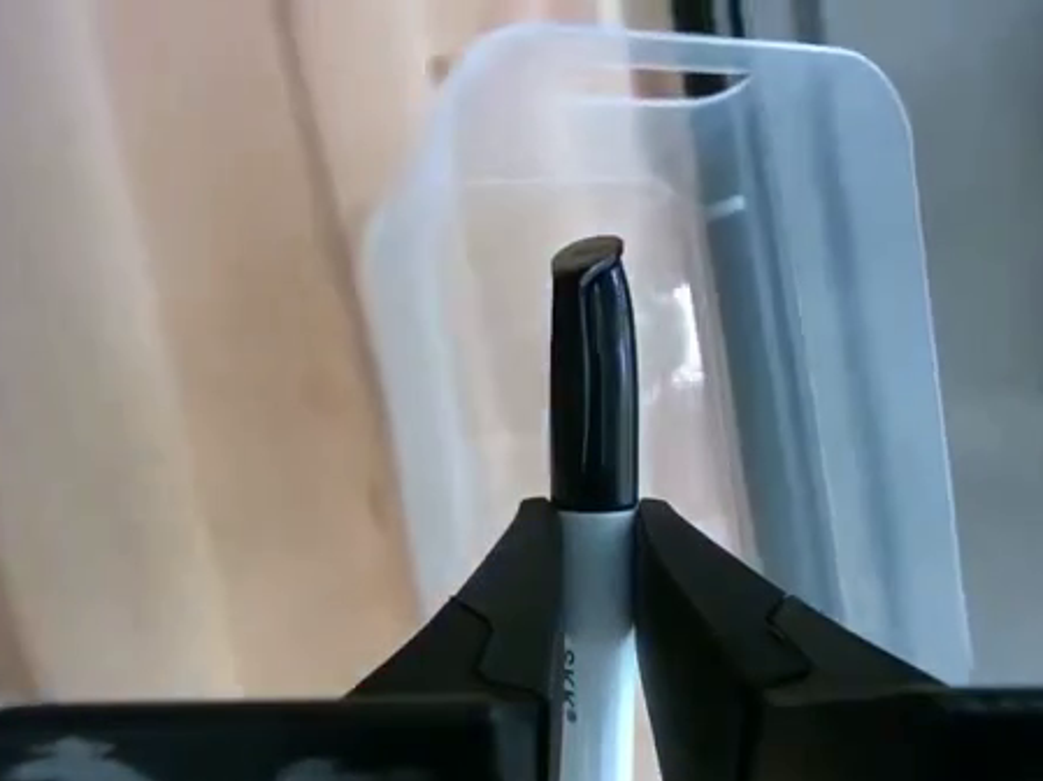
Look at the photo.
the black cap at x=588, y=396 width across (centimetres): 1.1
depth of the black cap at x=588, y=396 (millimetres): 99
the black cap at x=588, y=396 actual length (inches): 1.5
